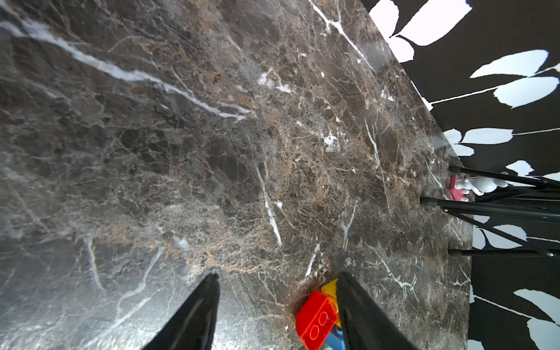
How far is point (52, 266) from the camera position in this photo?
120mm

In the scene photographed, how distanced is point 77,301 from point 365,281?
0.323 m

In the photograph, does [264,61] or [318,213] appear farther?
[318,213]

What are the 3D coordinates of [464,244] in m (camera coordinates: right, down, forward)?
(0.561, 0.207, 0.580)

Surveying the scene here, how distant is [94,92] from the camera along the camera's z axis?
13.4cm

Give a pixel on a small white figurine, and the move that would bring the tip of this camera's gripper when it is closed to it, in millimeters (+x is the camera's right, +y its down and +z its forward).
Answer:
[480, 183], offset (496, -19, 378)

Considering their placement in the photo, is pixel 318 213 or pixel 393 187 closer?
pixel 318 213

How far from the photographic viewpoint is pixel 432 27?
35.4 centimetres

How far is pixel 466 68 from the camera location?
15.43 inches

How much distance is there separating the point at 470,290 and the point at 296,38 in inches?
35.29

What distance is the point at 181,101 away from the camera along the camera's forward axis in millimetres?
165

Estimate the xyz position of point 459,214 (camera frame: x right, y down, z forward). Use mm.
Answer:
(427, 97, 453)

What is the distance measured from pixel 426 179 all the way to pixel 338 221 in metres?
0.314

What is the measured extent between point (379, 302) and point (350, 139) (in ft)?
0.819

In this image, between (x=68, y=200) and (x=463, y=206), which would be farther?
(x=463, y=206)

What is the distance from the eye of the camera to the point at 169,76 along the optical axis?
0.161 meters

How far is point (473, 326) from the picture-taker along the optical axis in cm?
60.4

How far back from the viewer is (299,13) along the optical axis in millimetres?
247
